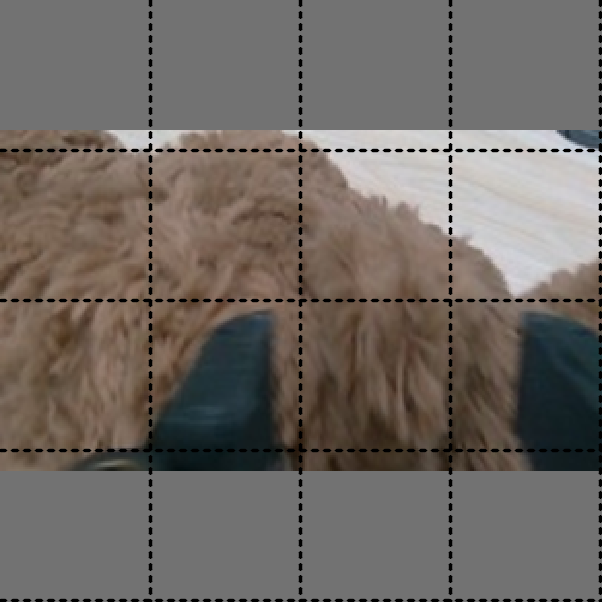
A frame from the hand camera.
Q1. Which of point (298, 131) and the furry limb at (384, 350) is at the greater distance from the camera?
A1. Point (298, 131).

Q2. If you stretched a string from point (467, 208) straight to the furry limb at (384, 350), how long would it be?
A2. 8 inches.

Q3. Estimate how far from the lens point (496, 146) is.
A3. 13 inches.

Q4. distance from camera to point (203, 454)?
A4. 3 inches.

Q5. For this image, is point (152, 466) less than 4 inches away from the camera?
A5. Yes.

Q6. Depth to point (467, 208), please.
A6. 12 inches.

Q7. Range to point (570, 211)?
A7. 12 inches.

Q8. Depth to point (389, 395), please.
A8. 4 inches.

